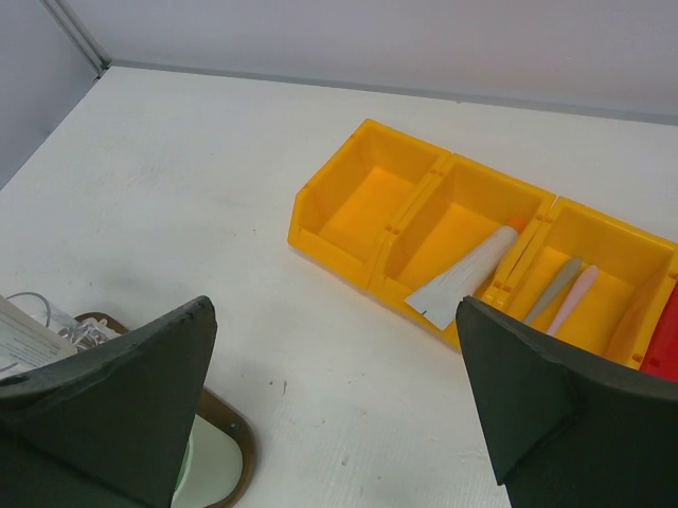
What's the straight distance from the surface at column 387, row 291 over to the surface at column 354, row 328? In inches, please. Just the number.
=> 2.4
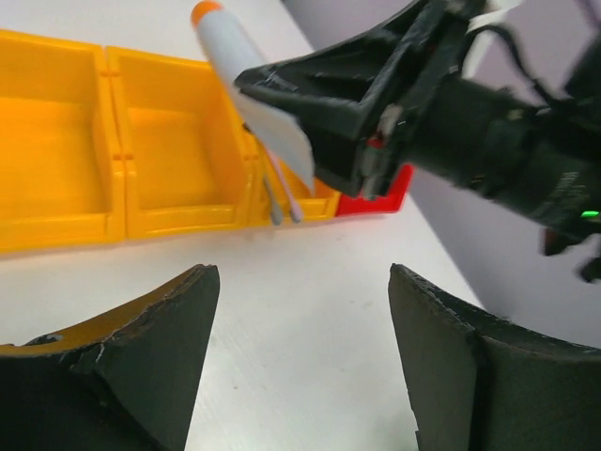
What's the straight distance from the surface at column 275, row 245 over to the surface at column 181, row 268? In inches, please. Just the number.
=> 4.5
